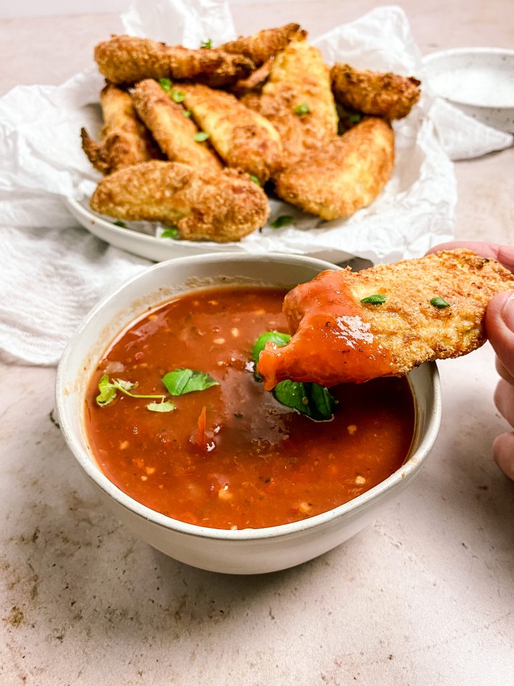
Jaw opening for the bowl rim at (247, 532) in cm?
11.4 cm.
Kindly provide the distance between the bowl rim at (247, 532) and the pile of chicken tender at (239, 133). [cm]
28.5 cm.
Looking at the picture, what's the actual width of the marinara sauce at (239, 421) in cm?
11.1 cm.
How far is the marinara sauce at (239, 421) located from the green herb garnish at (296, 390) in cm?
2.3 cm.
Which one is more distant from the lens: the green herb garnish at (296, 390) or the bowl rim at (247, 532)?
The green herb garnish.
Actual length of the green herb garnish at (296, 390), please. [cm]
3.7 cm.
